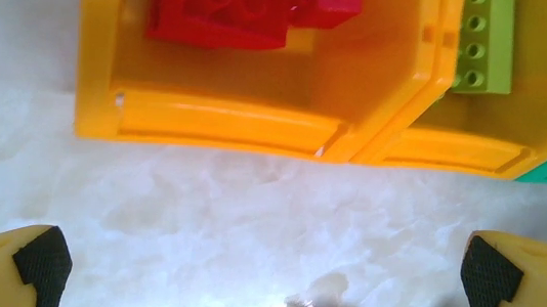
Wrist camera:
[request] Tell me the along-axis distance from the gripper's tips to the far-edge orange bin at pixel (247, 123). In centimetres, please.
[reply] 7.3cm
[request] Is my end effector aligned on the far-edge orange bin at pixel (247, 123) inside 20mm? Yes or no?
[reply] yes
